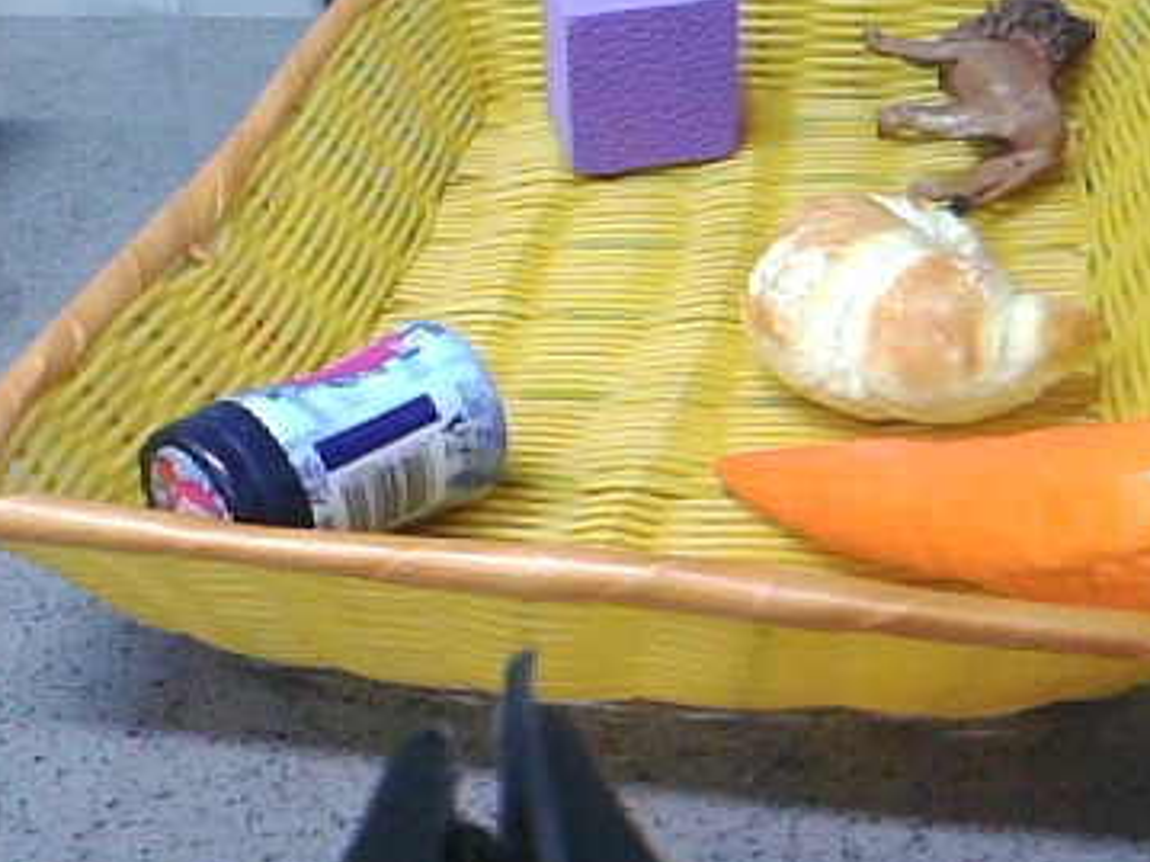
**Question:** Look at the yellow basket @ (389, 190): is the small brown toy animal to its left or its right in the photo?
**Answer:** right

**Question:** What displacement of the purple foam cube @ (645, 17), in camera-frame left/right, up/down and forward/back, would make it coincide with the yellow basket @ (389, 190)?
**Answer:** left by 3 in; down by 2 in; forward by 1 in

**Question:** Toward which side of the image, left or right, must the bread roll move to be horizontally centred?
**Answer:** left

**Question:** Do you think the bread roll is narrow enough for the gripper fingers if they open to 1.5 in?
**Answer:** no

